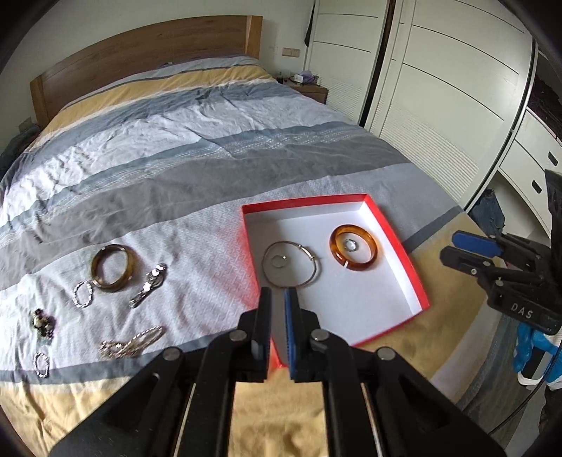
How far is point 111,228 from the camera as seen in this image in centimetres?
27.0

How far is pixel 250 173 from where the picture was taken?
387mm

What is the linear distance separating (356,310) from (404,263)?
0.316 feet

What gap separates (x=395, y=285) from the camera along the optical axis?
0.272 meters

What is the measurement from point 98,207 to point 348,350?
0.443 metres

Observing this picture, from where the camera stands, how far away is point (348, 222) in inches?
13.13

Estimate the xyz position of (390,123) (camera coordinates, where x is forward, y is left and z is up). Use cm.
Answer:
(111.7, -72.2, 72.7)

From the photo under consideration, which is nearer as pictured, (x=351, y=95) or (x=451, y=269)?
(x=451, y=269)

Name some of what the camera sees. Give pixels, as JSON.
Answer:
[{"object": "brown bangle", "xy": [113, 269]}]

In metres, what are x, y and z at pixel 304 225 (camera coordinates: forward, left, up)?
(0.319, -0.039, 0.017)

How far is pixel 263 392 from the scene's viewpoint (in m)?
0.176

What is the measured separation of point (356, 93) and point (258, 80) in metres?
0.730

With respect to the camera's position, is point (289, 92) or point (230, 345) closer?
point (230, 345)

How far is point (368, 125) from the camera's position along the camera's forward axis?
4.210 ft

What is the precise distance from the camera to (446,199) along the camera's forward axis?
43.7 cm

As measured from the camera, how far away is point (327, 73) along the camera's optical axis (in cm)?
136.8

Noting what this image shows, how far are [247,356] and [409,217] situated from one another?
15.57 inches

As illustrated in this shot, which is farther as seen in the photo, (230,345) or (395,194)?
(395,194)
